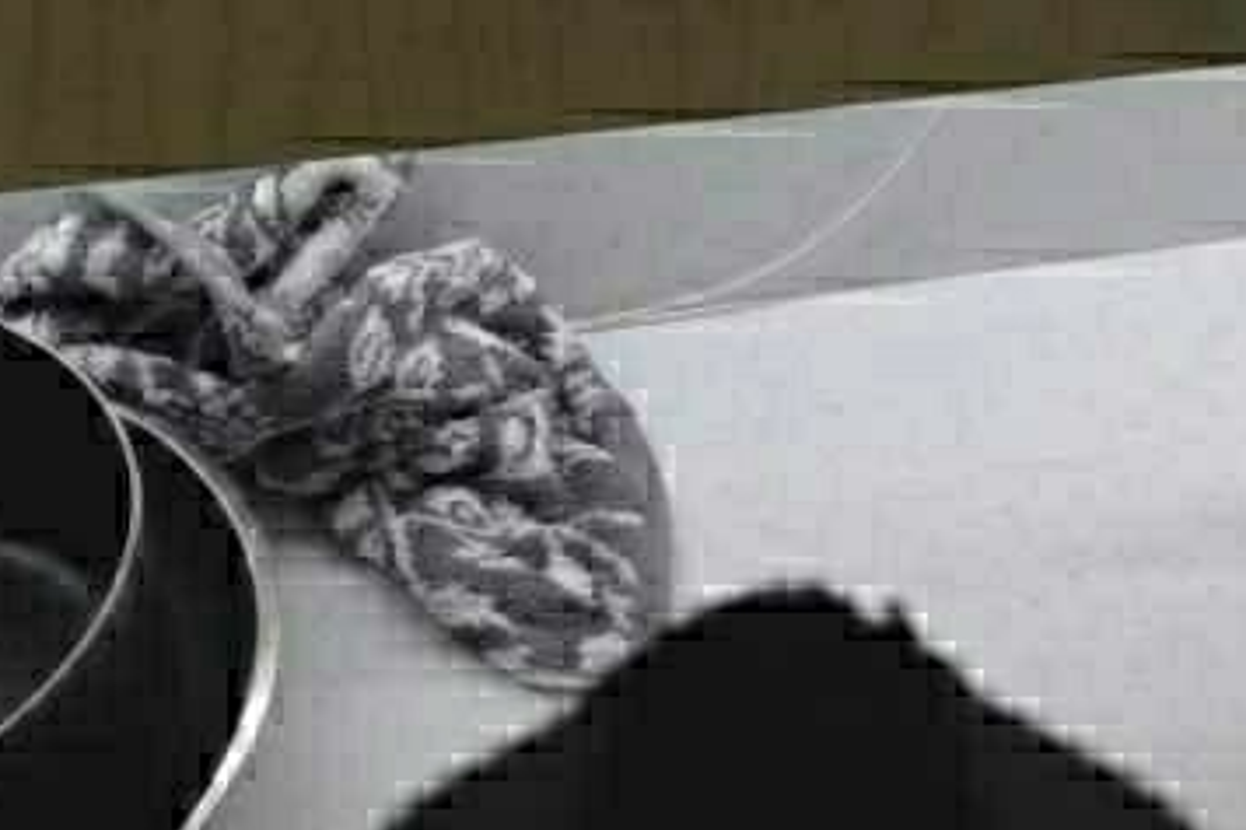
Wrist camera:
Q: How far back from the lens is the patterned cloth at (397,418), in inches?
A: That's 30.2in.
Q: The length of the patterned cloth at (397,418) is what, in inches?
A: Probably 7.9in.
